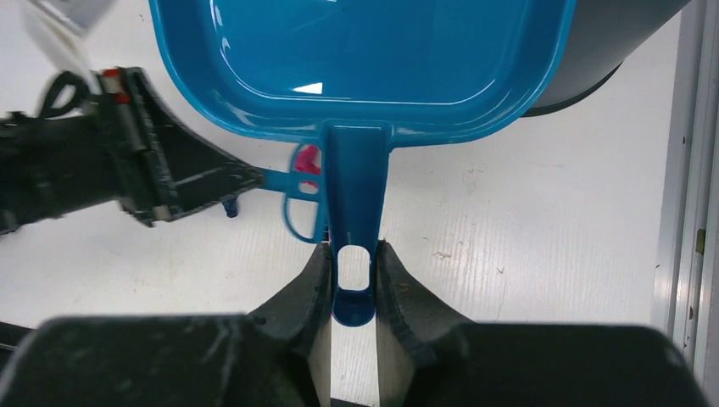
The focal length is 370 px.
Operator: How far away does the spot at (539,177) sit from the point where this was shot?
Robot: 371 millimetres
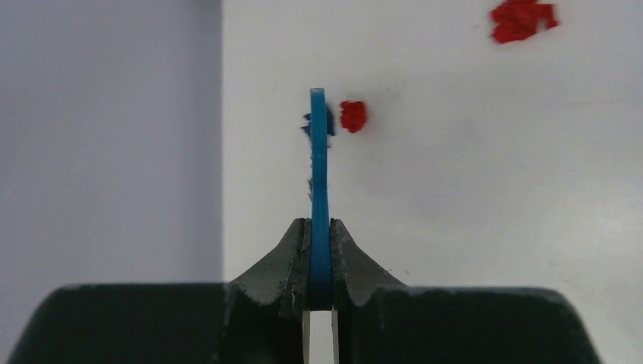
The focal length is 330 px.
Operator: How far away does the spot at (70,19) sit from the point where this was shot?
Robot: 405 millimetres
